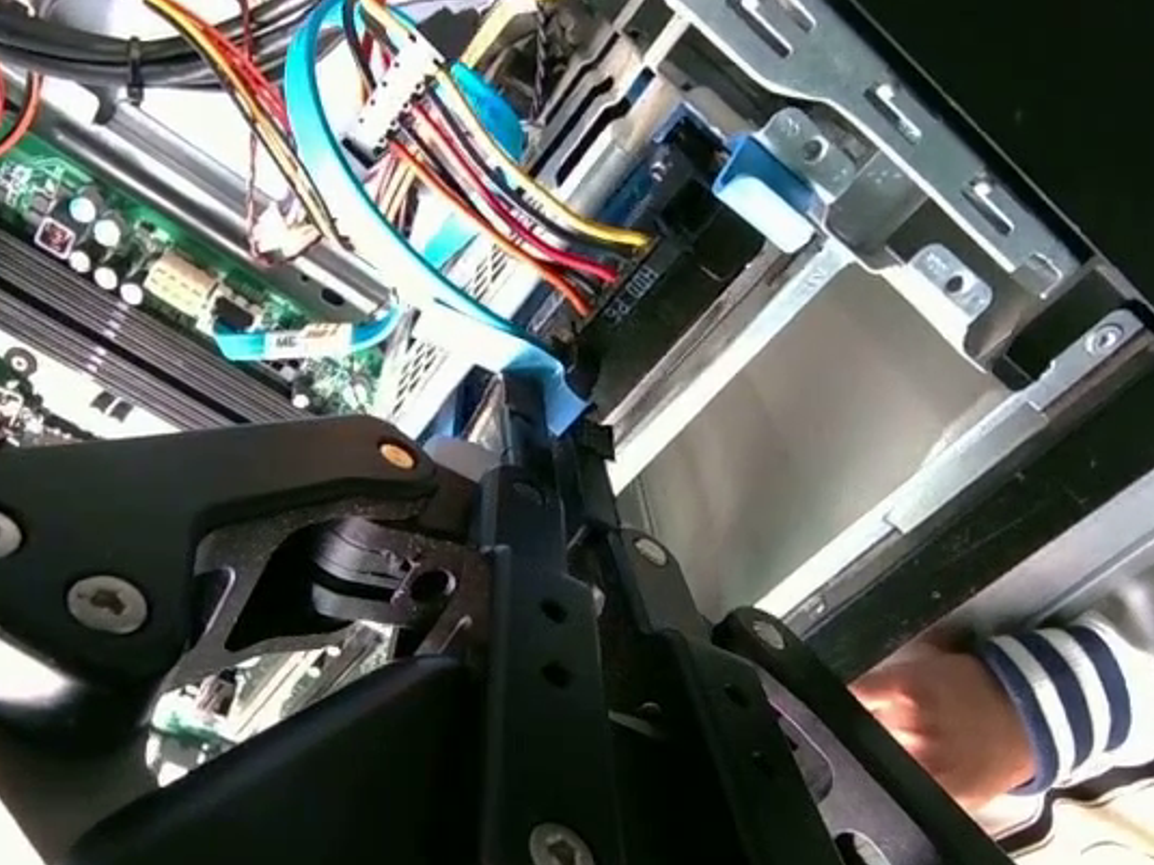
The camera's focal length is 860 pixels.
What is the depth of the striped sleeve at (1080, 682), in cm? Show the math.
Actual size ≈ 6.8 cm
Opposite edges: (1065, 628), (1105, 771)
Size in pixels = √((1105 − 1065)² + (771 − 628)²) = 148 px
Distance from the camera = focal length × actual size / size in pixels = 860 × 6.8 / 148 = 39.5 cm
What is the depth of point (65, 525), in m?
0.075
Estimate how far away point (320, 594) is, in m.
0.108
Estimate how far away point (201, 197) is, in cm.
28.8
